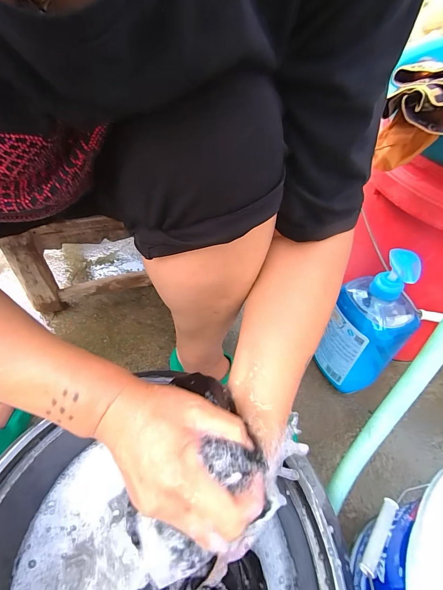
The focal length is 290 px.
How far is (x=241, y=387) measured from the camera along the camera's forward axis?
29.4cm

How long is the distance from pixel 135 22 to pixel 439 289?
1.582 feet

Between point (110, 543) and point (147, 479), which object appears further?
point (110, 543)

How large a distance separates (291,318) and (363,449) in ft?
0.591

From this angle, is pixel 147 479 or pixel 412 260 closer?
pixel 147 479

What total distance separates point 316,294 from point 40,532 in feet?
1.484

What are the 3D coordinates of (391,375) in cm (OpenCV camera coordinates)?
(32.5, 15.2, 59.7)

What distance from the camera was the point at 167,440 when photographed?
217 millimetres

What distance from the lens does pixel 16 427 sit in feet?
1.555

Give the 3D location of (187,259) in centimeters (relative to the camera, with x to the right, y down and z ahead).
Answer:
(-2.8, -2.8, 22.7)

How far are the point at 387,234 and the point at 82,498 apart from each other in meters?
0.558

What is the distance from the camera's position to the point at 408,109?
0.271 metres

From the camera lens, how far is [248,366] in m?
0.293

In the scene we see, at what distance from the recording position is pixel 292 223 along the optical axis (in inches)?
9.77

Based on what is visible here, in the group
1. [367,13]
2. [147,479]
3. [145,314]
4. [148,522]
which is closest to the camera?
[367,13]

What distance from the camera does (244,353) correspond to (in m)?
0.302

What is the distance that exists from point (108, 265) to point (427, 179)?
69.4cm

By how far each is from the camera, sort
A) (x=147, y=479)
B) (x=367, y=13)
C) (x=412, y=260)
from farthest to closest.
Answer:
(x=412, y=260) → (x=147, y=479) → (x=367, y=13)

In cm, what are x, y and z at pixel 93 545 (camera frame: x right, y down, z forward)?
(-16.4, 31.6, 38.0)

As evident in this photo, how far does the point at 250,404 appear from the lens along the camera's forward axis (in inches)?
11.24

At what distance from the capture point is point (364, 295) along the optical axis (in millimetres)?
432

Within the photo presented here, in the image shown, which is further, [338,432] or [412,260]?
[338,432]

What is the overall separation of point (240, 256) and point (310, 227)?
0.067 metres
